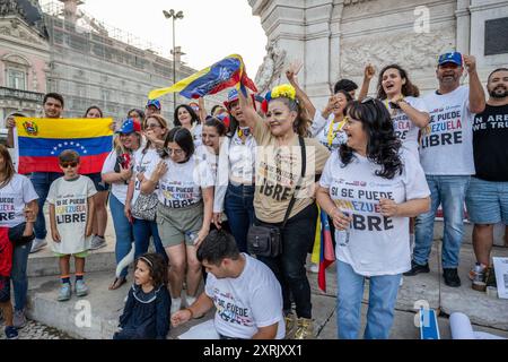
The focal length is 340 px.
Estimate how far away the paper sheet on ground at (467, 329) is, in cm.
225.6
